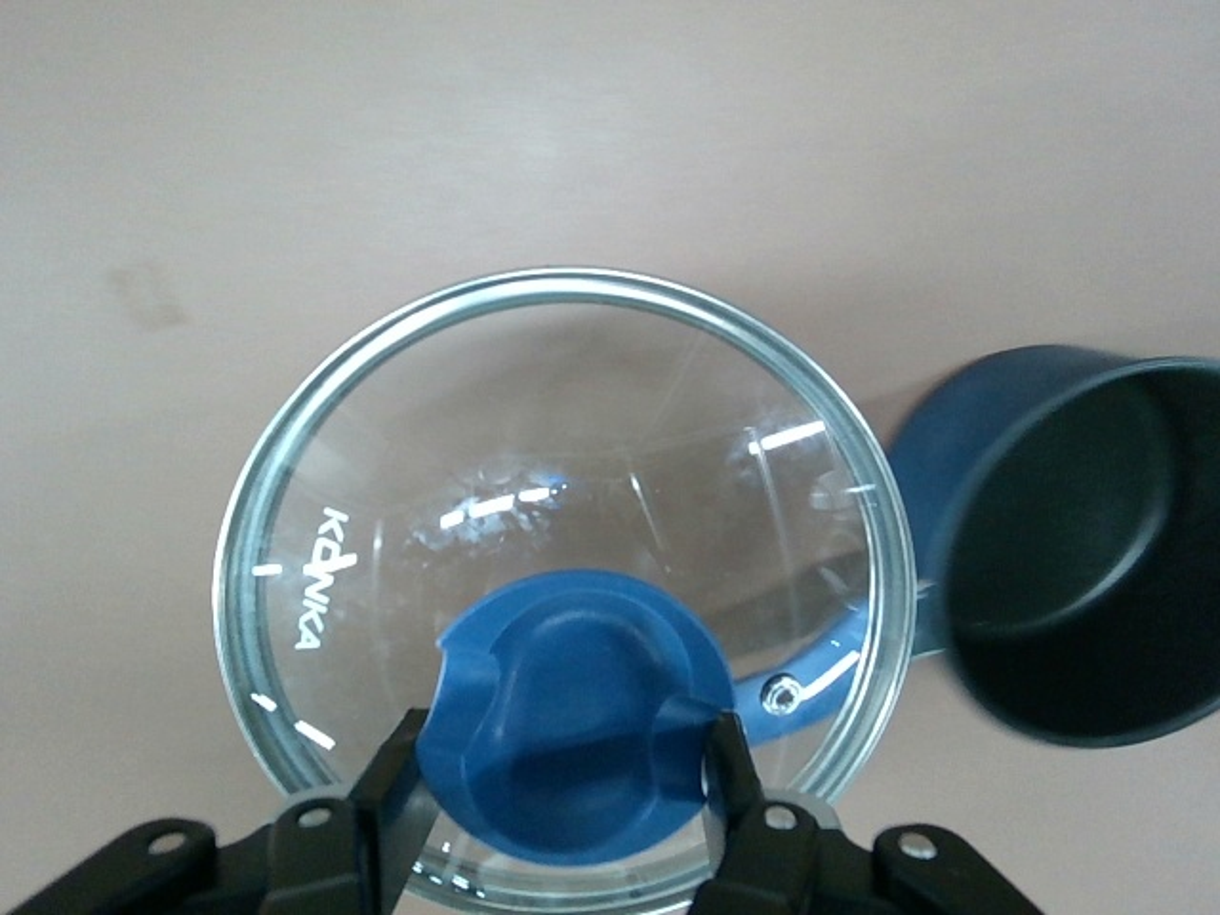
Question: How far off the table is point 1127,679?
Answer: about 0.061 metres

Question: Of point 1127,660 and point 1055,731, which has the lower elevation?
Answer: point 1127,660

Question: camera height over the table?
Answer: about 0.343 metres

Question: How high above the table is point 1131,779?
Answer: about 0.000 metres

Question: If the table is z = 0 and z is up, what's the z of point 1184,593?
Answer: about 0.039 metres

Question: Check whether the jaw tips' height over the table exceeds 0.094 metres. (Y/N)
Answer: Y

